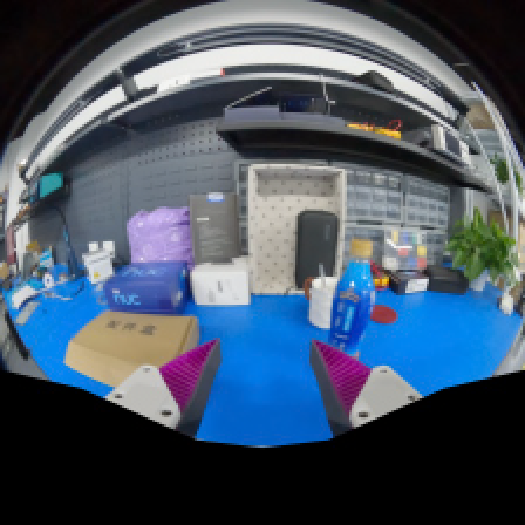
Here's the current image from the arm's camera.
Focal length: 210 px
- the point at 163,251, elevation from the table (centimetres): 13.3
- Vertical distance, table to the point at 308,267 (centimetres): 8.2
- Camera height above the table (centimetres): 26.5
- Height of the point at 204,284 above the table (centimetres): 6.2
